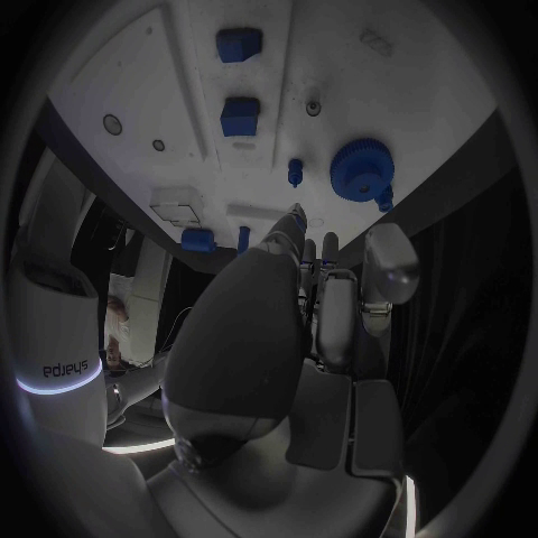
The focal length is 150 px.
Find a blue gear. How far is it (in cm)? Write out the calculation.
Position in the image: (361, 168)
Edge pixels: (356, 201), (370, 137)
Apparent span = sqrt((370 - 356)^2 + (201 - 137)^2) = 66 px
Physical span: about 4.9 cm
Distance from the camera = focal length * physical span / apparent span = 150 * 4.9 / 66 = 11.1 cm
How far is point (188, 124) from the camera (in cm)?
8.9
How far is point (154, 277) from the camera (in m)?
1.32
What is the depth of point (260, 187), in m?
0.16
